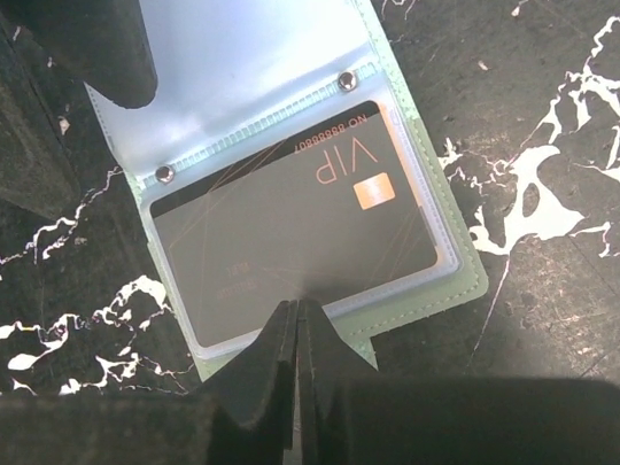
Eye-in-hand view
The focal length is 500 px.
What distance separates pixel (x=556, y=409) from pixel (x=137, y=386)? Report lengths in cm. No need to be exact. 18
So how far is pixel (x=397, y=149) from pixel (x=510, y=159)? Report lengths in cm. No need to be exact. 3
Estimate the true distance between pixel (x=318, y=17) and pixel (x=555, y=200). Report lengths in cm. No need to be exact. 9
